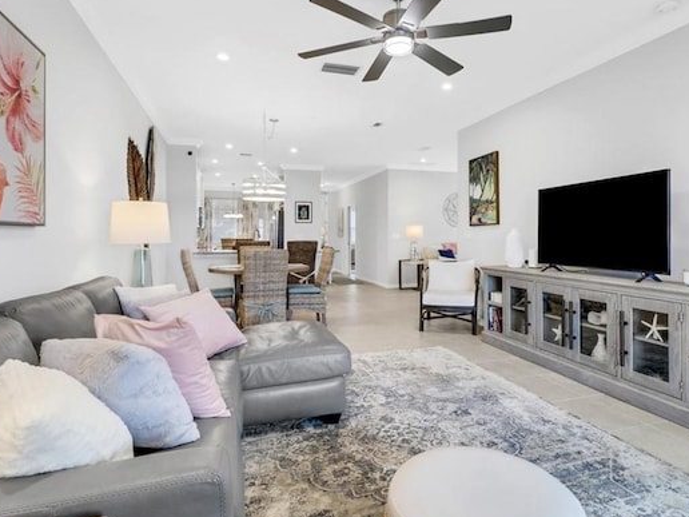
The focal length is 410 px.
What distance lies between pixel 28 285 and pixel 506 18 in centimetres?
292

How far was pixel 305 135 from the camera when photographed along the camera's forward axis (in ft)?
21.6

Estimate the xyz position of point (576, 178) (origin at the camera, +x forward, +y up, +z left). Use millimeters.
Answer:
(3865, 764, -2219)

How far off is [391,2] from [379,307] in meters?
4.69

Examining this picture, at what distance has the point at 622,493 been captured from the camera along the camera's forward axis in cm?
178

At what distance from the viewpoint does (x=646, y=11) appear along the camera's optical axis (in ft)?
9.47

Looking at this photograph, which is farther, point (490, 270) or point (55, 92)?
point (490, 270)

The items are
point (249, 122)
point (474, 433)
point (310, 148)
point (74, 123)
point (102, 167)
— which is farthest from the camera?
point (310, 148)

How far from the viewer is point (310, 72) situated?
162 inches

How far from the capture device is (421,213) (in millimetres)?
9488

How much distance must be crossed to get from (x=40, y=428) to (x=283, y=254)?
352 cm

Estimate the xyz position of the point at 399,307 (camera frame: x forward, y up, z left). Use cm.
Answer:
(678, -82, -93)

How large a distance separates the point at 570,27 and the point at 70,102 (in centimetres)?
361

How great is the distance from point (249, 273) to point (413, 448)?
275cm

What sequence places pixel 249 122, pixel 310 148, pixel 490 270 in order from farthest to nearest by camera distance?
pixel 310 148
pixel 249 122
pixel 490 270

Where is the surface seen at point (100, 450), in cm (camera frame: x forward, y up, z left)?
(110, -50, 63)

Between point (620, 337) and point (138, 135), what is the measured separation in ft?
16.6

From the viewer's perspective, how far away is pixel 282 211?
10597mm

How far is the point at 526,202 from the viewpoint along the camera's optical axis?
4.54 m

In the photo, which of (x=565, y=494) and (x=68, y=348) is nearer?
(x=565, y=494)

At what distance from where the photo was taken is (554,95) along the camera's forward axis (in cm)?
411

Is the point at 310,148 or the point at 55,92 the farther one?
the point at 310,148

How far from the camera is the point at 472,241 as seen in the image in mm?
5618
